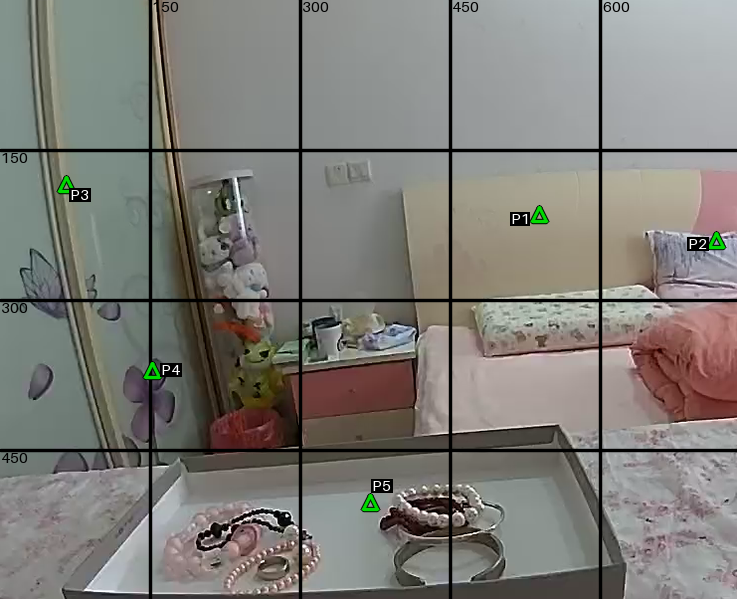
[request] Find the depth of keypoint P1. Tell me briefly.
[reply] Roughly 2.25 metres.
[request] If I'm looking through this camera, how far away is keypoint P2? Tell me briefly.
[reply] 2.08 metres from the camera.
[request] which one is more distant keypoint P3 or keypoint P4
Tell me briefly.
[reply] Keypoint P4 is further away.
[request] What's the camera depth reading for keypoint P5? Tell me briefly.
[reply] I'd estimate 0.44 metres.
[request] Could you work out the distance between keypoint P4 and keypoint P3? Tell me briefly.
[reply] Straight line: 0.73 metres.
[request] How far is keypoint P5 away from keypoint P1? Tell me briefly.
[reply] Approximately 1.97 metres.
